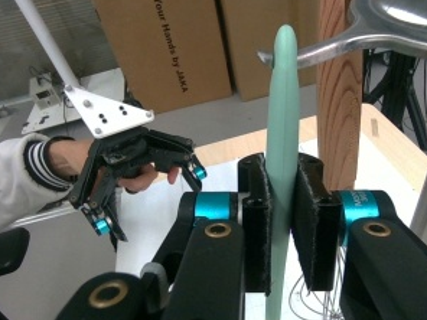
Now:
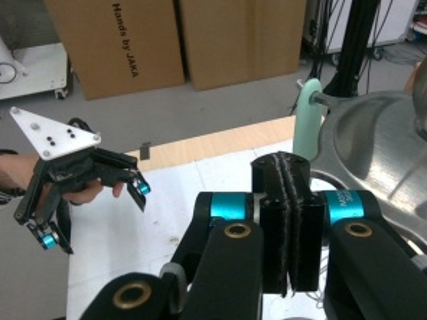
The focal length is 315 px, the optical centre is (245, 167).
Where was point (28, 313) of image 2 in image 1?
hidden
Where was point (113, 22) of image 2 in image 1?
[163, 41]
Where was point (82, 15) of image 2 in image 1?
[136, 37]
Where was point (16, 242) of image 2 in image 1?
[80, 249]
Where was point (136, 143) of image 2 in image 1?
hidden
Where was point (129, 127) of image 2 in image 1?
hidden
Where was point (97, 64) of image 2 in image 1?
[150, 82]
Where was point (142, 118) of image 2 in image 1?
[192, 131]
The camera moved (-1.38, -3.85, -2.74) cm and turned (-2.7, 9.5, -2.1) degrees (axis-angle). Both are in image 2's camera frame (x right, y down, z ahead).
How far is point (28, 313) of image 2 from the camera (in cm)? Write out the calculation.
Match in image 1: hidden, so can't triangulate
Depth ≈ 107.3 cm
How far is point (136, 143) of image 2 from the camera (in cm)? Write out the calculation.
Match in image 1: hidden, so can't triangulate
Depth ≈ 168.0 cm
